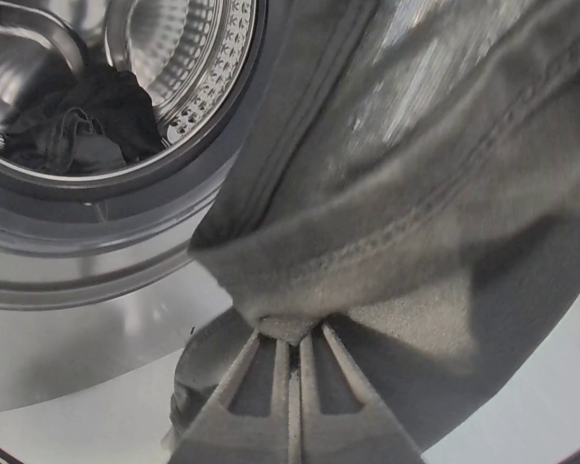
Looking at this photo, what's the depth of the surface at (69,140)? 22.8 cm
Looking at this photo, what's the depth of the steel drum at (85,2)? 22.5 cm
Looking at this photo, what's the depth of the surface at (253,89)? 25.2 cm
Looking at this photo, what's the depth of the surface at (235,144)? 26.3 cm
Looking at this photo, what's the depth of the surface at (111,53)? 30.0 cm
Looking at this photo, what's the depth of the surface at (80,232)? 19.0 cm
